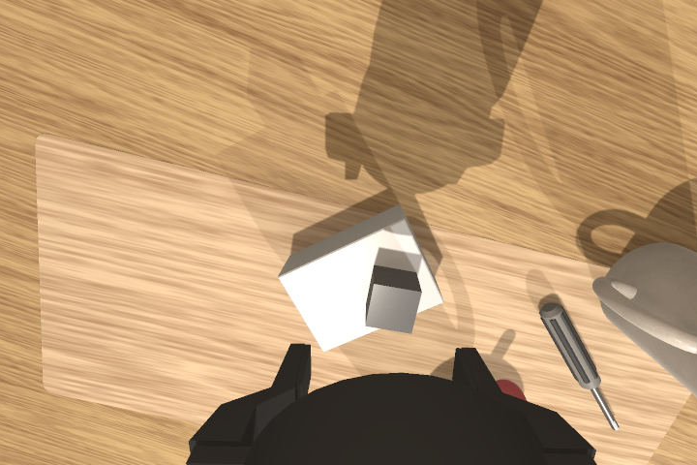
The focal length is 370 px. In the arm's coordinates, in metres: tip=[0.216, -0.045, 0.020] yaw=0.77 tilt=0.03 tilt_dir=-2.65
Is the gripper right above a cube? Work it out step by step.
Cube: pixel (392, 299)
Where the gripper would land: (379, 290)
Error right in the image ≈ 0.007 m
Error up in the image ≈ -0.006 m
Image right, in the arm's axes = (cos(yaw), sin(yaw)) = (cos(0.77), sin(0.77)) = (0.718, 0.696)
Image up, in the arm's axes = (-sin(yaw), cos(yaw)) = (-0.696, 0.718)
Move = error right * image right + error up * image up = 0.007 * (0.718, 0.696) + (-0.006) * (-0.696, 0.718) = (0.009, 0.001) m
New position = tip + move = (0.216, -0.045) + (0.009, 0.001) = (0.225, -0.044) m
Length of the move = sqrt(0.009^2 + 0.001^2) = 0.009 m
Lined up (within 0.02 m)? 0.009 < 0.02, so yes
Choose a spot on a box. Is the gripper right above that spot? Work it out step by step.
Box: pixel (346, 275)
Where the gripper would land: (379, 290)
Error right in the image ≈ -0.020 m
Error up in the image ≈ -0.004 m
Image right, in the arm's axes = (cos(yaw), sin(yaw)) = (cos(0.77), sin(0.77)) = (0.718, 0.696)
Image up, in the arm's axes = (-sin(yaw), cos(yaw)) = (-0.696, 0.718)
Move = error right * image right + error up * image up = -0.020 * (0.718, 0.696) + (-0.004) * (-0.696, 0.718) = (-0.012, -0.017) m
New position = tip + move = (0.216, -0.045) + (-0.012, -0.017) = (0.204, -0.062) m
Length of the move = sqrt((-0.012)^2 + (-0.017)^2) = 0.021 m
Lined up (within 0.02 m)? 0.021 >= 0.02, so no
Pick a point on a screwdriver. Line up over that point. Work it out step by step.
Screwdriver: pixel (574, 354)
Where the gripper would land: (379, 290)
Error right in the image ≈ 0.143 m
Error up in the image ≈ -0.070 m
Image right, in the arm's axes = (cos(yaw), sin(yaw)) = (cos(0.77), sin(0.77)) = (0.718, 0.696)
Image up, in the arm's axes = (-sin(yaw), cos(yaw)) = (-0.696, 0.718)
Move = error right * image right + error up * image up = 0.143 * (0.718, 0.696) + (-0.070) * (-0.696, 0.718) = (0.151, 0.049) m
New position = tip + move = (0.216, -0.045) + (0.151, 0.049) = (0.367, 0.004) m
Length of the move = sqrt(0.151^2 + 0.049^2) = 0.159 m
Already lined up (within 0.02 m)? 0.159 >= 0.02, so no
